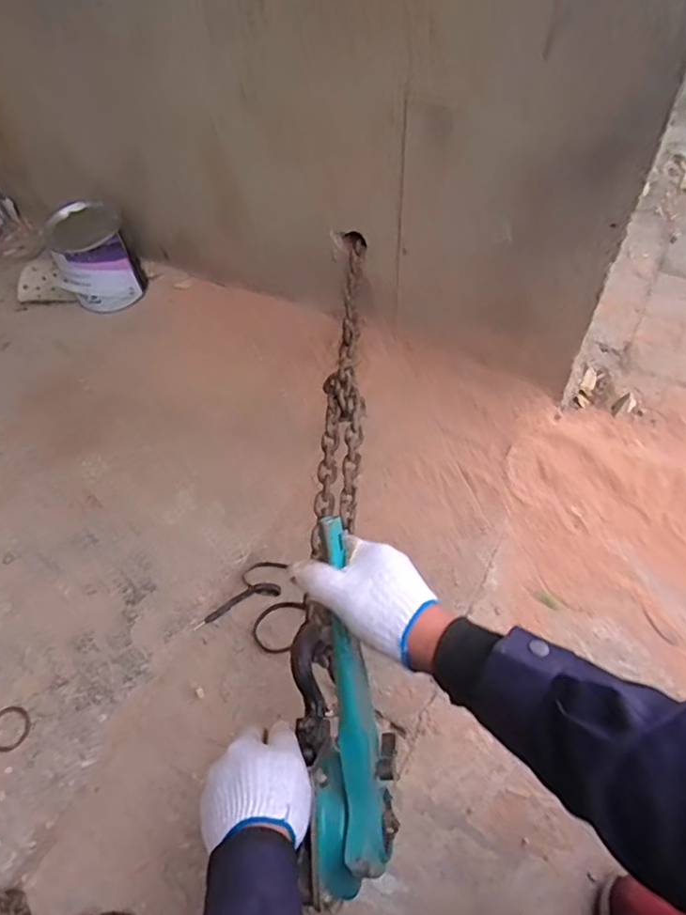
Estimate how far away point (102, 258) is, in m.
1.105
